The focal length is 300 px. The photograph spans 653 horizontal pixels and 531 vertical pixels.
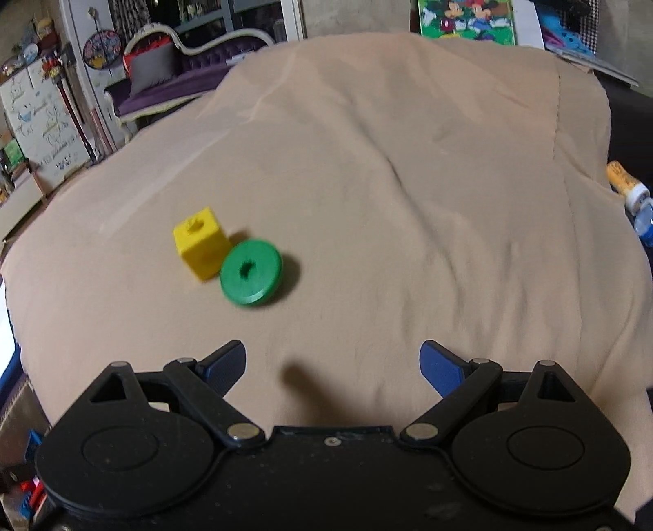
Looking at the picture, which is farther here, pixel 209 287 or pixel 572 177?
pixel 572 177

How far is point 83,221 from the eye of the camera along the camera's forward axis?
37.5 cm

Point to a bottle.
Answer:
(631, 196)

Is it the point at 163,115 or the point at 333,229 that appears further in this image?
the point at 163,115

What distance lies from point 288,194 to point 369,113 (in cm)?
20.3

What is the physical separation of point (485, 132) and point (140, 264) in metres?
0.460

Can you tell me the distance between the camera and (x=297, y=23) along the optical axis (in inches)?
27.68

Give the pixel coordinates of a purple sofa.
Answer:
[172, 78]

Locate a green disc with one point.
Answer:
[251, 272]

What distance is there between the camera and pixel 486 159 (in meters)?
0.306

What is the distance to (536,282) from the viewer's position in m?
0.194

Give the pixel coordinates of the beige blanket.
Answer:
[408, 204]

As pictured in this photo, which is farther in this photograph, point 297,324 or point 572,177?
point 572,177

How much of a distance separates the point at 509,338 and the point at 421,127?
0.293m

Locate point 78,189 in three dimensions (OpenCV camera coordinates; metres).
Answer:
(-0.618, -0.191, 0.521)

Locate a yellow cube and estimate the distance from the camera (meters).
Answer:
[201, 247], 0.205 meters

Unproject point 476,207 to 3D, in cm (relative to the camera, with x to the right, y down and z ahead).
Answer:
(12.6, -5.5, 24.6)

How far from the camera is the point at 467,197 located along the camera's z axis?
255 millimetres

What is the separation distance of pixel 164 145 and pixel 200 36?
2.072 m

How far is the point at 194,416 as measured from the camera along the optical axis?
6.3cm

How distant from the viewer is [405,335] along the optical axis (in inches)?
7.02

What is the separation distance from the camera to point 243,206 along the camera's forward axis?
0.280 metres
